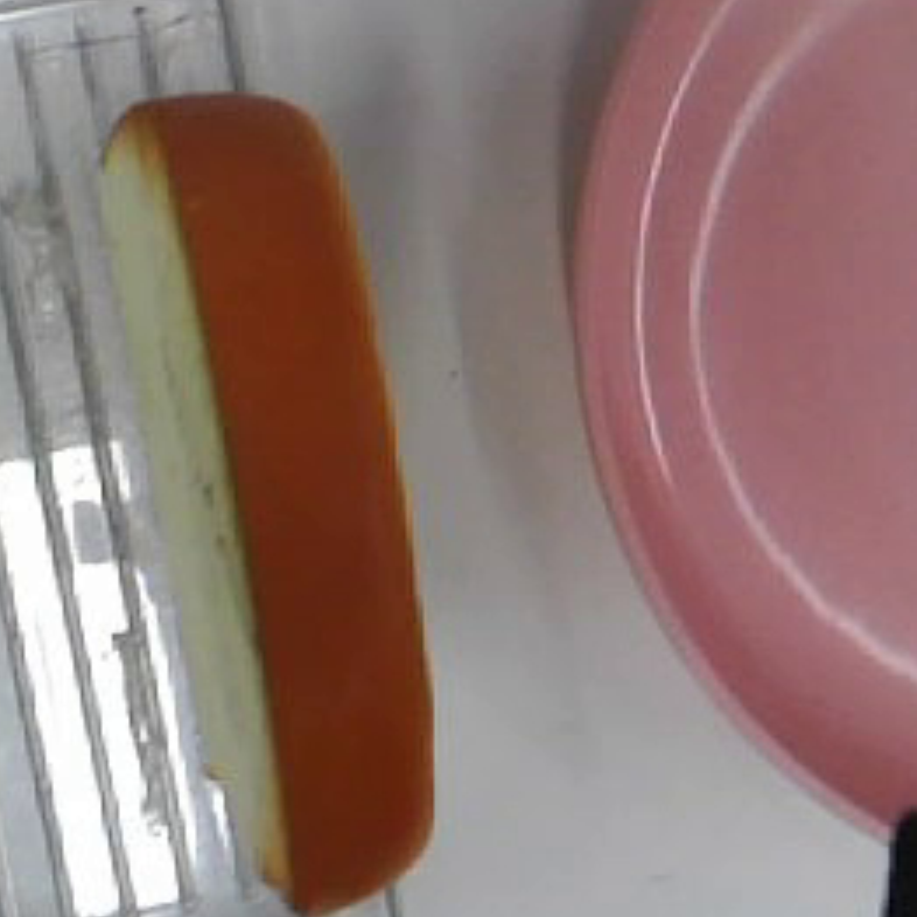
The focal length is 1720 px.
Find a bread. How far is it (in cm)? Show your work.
Pixel: (285, 495)
Endpoints: (209, 97), (354, 900)
Apparent size = √((354 − 209)² + (900 − 97)²) = 816 px
Physical size ≈ 9.3 cm
Depth = focal length × physical size ÷ apparent size = 1720 × 9.3 ÷ 816 = 19.6 cm
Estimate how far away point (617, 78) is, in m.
0.29
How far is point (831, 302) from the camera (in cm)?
31.5
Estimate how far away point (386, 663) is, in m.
0.19
